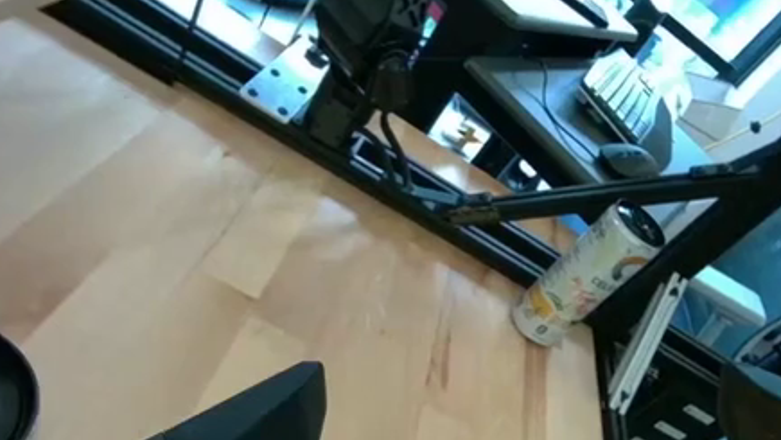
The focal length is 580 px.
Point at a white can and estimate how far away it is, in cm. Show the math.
Location: (618, 245)
Endpoints: (526, 336), (648, 214)
Apparent size = sqrt((648 - 526)**2 + (336 - 214)**2) = 173 px
Real size ~ 15.9 cm
Distance = focal length * real size / apparent size = 580 * 15.9 / 173 = 53.3 cm
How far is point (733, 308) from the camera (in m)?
1.192
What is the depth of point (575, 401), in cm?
55.1
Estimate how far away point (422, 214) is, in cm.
58.0
